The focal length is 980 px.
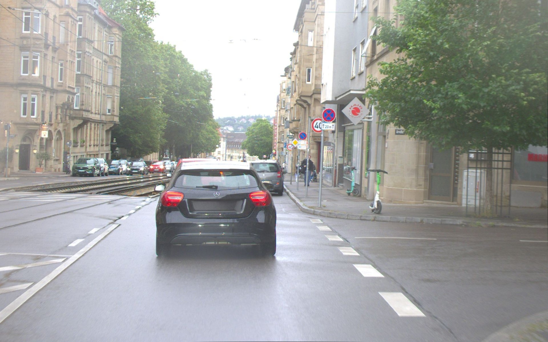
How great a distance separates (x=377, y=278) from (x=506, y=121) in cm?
1172

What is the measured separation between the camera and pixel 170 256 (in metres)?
13.7

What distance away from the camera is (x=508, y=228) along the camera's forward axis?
20.9 meters

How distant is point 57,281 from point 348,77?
37.7 metres

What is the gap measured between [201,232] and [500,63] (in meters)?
11.4

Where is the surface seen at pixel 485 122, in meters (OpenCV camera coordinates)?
(5.25, -1.10, 24.11)

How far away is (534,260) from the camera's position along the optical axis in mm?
13696

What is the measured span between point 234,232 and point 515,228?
365 inches

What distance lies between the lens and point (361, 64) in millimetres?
46988

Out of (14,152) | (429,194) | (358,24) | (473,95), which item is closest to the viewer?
(473,95)

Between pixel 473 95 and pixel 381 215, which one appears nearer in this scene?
pixel 473 95

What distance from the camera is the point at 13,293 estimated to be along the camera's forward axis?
10.3 meters

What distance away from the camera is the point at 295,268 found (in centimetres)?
1274

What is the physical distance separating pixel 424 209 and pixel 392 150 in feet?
23.3

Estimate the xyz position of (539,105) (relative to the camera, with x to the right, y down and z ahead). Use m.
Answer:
(6.38, -1.46, 23.32)

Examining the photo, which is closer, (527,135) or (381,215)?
(527,135)

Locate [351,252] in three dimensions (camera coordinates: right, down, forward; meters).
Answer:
(1.22, 1.29, 14.99)

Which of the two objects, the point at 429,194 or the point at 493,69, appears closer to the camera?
the point at 493,69

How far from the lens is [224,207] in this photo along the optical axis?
1367 centimetres

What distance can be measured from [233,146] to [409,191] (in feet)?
62.0

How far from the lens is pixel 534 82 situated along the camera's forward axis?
22.0 m

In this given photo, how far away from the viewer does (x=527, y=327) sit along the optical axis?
8.01m

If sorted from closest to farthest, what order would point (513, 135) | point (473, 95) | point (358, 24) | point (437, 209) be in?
point (473, 95) < point (513, 135) < point (437, 209) < point (358, 24)
